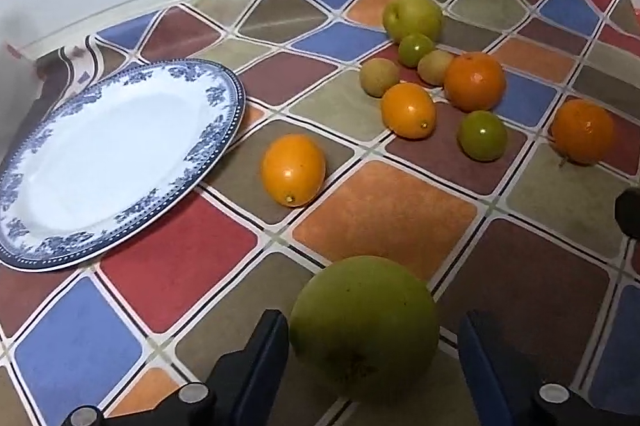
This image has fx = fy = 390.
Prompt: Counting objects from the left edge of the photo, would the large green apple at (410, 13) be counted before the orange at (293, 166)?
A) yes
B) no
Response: B

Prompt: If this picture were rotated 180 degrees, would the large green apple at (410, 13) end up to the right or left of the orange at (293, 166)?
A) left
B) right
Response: A

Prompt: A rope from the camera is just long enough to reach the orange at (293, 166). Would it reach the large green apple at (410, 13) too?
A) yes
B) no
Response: B

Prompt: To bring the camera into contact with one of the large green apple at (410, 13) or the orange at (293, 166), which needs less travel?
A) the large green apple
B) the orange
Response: B

